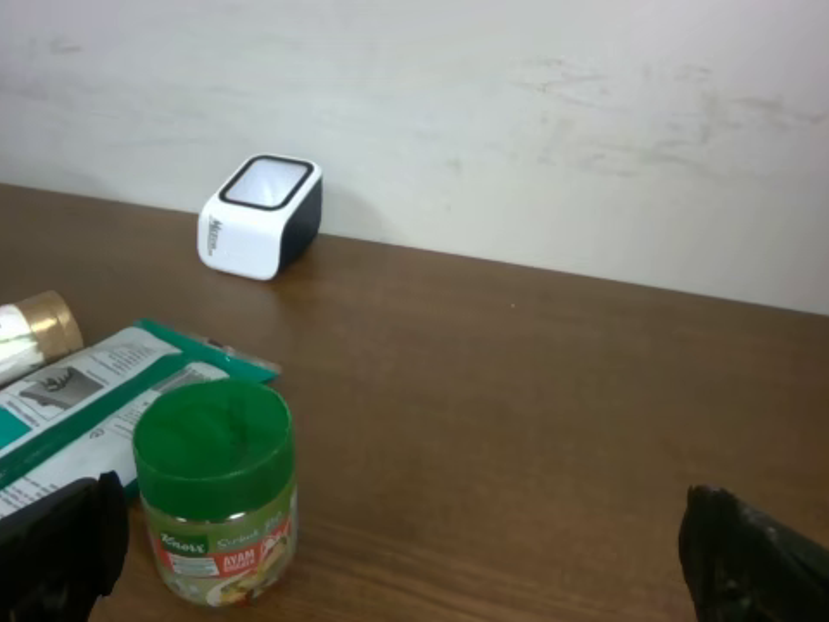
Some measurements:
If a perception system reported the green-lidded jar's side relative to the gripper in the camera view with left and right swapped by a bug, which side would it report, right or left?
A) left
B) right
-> B
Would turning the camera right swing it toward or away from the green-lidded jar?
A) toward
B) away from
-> B
